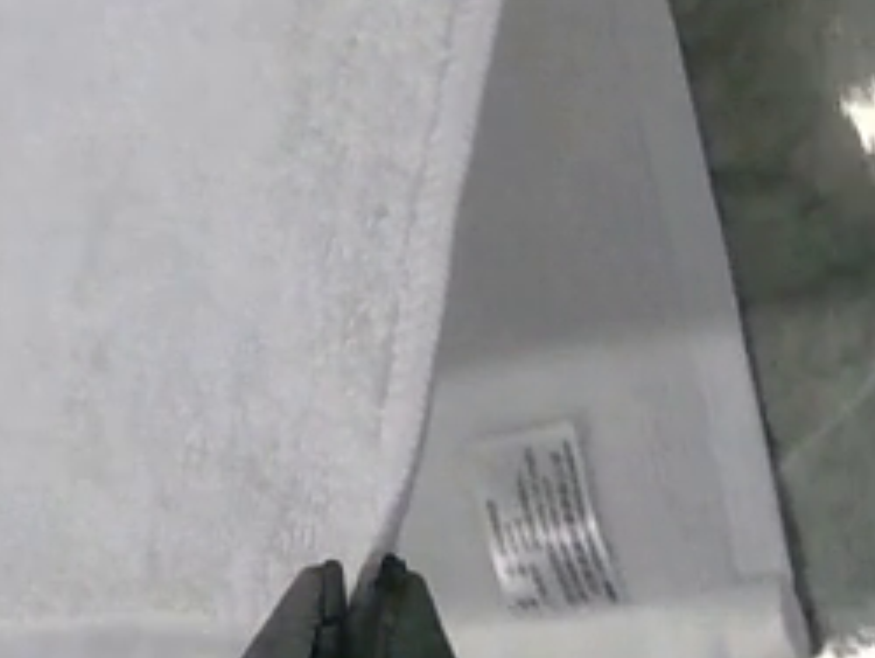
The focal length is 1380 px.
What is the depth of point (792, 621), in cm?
22.0
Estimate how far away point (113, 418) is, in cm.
27.0
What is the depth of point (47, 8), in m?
0.285
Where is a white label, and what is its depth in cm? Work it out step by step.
Position in the image: (544, 540)
Edge pixels: (516, 434), (565, 606)
Span in the image = √((565 − 516)² + (606 − 434)²) = 179 px
Real span ≈ 3.2 cm
Depth = focal length × real span / span in the image = 1380 × 3.2 / 179 = 24.7 cm
